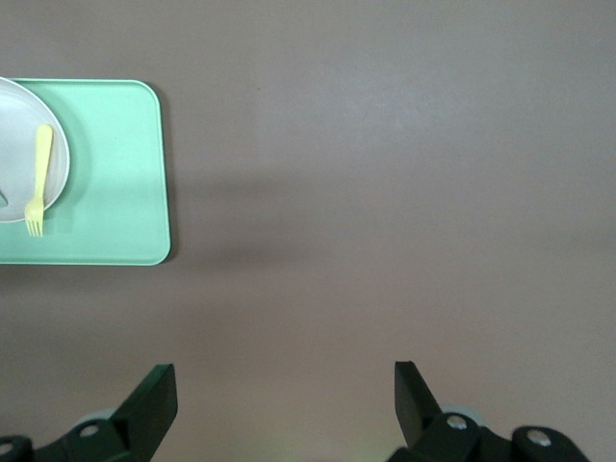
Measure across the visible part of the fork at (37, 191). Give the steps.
Actual size ≈ 16.3 cm
Opposite edges: (32, 235), (45, 124)
Apparent size = sqrt((45 - 32)^2 + (235 - 124)^2) = 112 px
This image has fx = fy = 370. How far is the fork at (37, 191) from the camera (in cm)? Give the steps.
Depth = focal length * actual size / apparent size = 370 * 16.3 / 112 = 53.8 cm
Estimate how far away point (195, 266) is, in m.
0.576
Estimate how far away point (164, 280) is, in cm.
58.2
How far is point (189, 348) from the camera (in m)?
0.610
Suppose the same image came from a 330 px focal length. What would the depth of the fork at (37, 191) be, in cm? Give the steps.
Depth = focal length * actual size / apparent size = 330 * 16.3 / 112 = 48.0 cm
